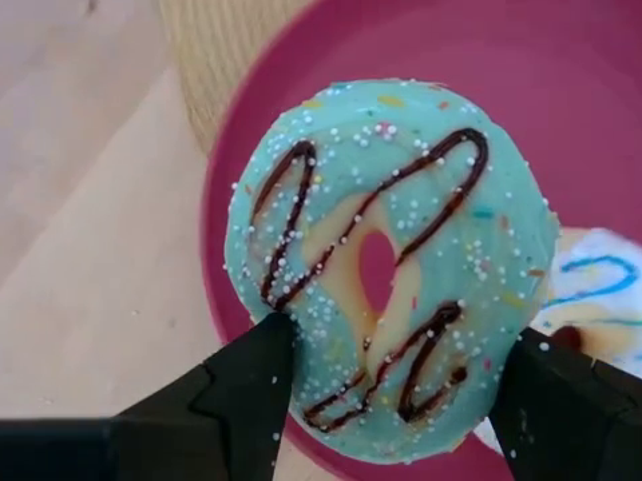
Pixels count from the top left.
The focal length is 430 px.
What's the distance from my viewpoint to the white donut at 622,301, in centimetres? Return JSON. -> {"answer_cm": 15.6}
Which of the point at 310,140 or the point at 154,306 is the shorter distance from the camera? Return JSON. -> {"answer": "point at 310,140"}
Compute the depth of the point at 226,84 in camera coordinates. (in centimetres) Return JSON. -> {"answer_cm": 17.9}
Distance of the point at 482,409 from the lens, in centimetres? Return JSON. -> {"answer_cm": 8.5}
